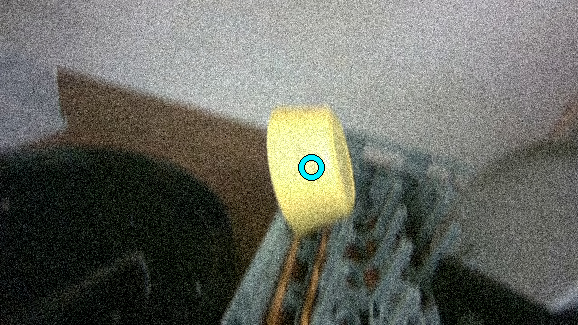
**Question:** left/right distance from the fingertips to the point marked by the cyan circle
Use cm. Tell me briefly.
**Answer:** Best guess: 1.6 centimetres right.

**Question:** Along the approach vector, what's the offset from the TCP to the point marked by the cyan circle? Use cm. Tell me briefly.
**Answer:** Around 10.9 centimetres to go.

